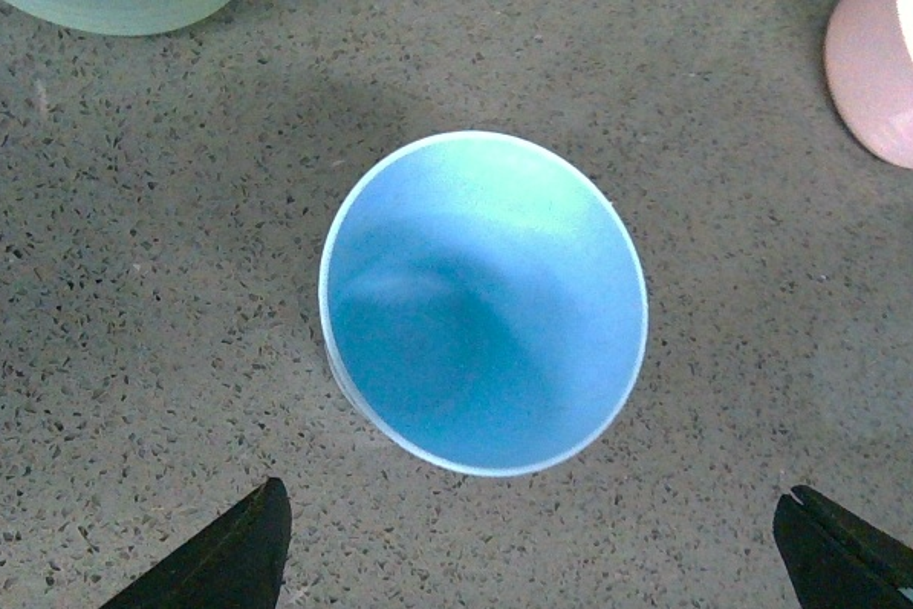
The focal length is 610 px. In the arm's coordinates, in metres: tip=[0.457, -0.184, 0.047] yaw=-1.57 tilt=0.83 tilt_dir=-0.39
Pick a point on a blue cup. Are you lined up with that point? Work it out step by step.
Blue cup: at (482, 294)
Where the gripper would land if lowered straight down: (365, 507)
Error right in the image ~ 0.030 m
Error up in the image ~ 0.070 m
Image right, in the arm's axes = (cos(yaw), sin(yaw)) = (cos(-1.57), sin(-1.57)) = (0.001, -1.000)
Image up, in the arm's axes = (-sin(yaw), cos(yaw)) = (1.000, 0.001)
Move = error right * image right + error up * image up = 0.030 * (0.001, -1.000) + 0.070 * (1.000, 0.001) = (0.070, -0.030) m
Target = tip + move = (0.457, -0.184) + (0.070, -0.030) = (0.527, -0.214) m
Length of the move = sqrt(0.070**2 + (-0.030)**2) = 0.076 m
Lined up (within 0.02 m)? 0.076 >= 0.02, so no
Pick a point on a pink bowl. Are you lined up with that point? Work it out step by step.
Pink bowl: at (883, 100)
Where the gripper would land if lowered straight down: (365, 507)
Error right in the image ~ 0.218 m
Error up in the image ~ 0.188 m
Image right, in the arm's axes = (cos(yaw), sin(yaw)) = (cos(-1.57), sin(-1.57)) = (0.001, -1.000)
Image up, in the arm's axes = (-sin(yaw), cos(yaw)) = (1.000, 0.001)
Move = error right * image right + error up * image up = 0.218 * (0.001, -1.000) + 0.188 * (1.000, 0.001) = (0.188, -0.218) m
Target = tip + move = (0.457, -0.184) + (0.188, -0.218) = (0.645, -0.402) m
Length of the move = sqrt(0.188**2 + (-0.218)**2) = 0.288 m
Lined up (within 0.02 m)? 0.288 >= 0.02, so no
